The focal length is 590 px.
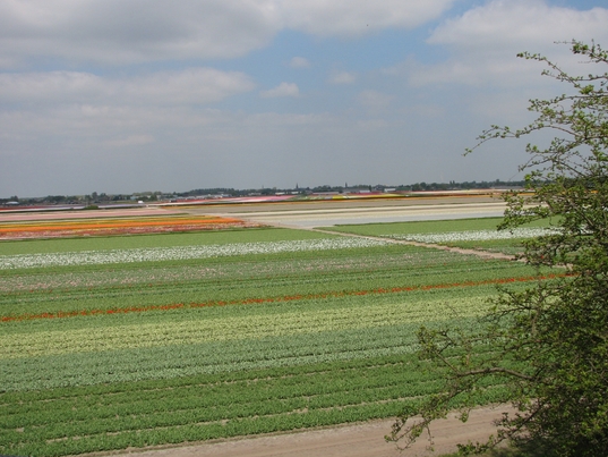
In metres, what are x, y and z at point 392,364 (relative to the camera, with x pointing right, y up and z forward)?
(2.14, -3.30, 14.40)

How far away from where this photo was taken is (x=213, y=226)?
6356cm

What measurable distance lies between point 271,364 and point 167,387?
267cm

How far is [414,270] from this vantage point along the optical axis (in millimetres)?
30009

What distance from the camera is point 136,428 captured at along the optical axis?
1097cm

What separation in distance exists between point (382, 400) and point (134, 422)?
4.83 metres

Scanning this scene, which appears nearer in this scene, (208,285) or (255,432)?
(255,432)

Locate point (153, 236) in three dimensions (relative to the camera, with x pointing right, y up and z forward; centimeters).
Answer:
(-1427, -75, 5653)

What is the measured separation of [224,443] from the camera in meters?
10.4

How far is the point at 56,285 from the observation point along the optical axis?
29940 millimetres

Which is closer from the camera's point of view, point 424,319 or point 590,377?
point 590,377

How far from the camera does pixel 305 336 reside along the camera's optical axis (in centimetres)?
1748

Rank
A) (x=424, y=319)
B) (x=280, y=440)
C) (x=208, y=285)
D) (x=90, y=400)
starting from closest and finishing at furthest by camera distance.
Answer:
(x=280, y=440) < (x=90, y=400) < (x=424, y=319) < (x=208, y=285)

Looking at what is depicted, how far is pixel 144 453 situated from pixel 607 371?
24.4ft

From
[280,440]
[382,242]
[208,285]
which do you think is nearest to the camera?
[280,440]

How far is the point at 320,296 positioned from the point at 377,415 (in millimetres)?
12737

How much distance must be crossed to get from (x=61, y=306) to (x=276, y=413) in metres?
15.3

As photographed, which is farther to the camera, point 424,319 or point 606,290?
point 424,319

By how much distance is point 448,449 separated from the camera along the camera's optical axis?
9980 millimetres

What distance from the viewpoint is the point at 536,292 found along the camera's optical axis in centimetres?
698

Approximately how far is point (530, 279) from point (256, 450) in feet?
61.8

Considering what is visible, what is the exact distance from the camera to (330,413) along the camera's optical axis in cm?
1133

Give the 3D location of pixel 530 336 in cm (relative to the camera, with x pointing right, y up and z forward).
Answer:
(280, -133, 730)
